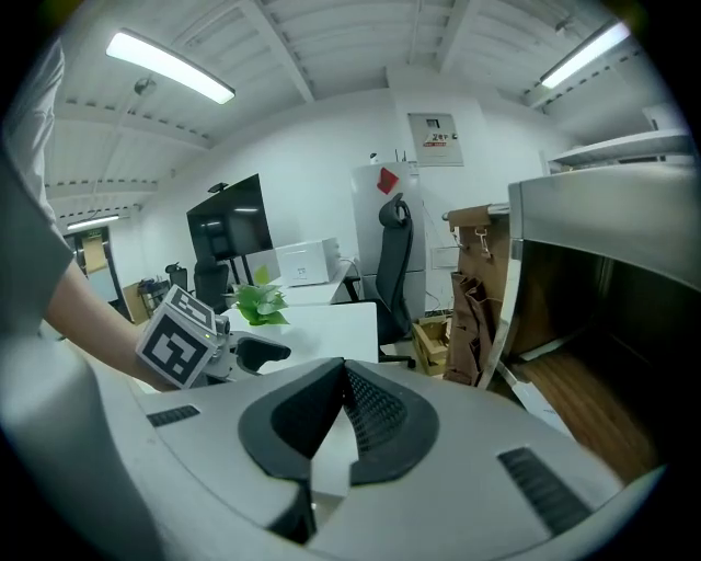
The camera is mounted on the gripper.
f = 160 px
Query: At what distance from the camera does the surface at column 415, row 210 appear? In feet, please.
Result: About 3.6 feet.
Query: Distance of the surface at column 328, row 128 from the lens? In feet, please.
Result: Its depth is about 4.6 feet.
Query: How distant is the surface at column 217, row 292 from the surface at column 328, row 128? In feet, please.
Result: Looks like 6.9 feet.
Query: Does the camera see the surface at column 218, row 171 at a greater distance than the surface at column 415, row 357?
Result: yep
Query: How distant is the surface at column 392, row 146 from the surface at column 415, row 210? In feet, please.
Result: I get 2.8 feet.
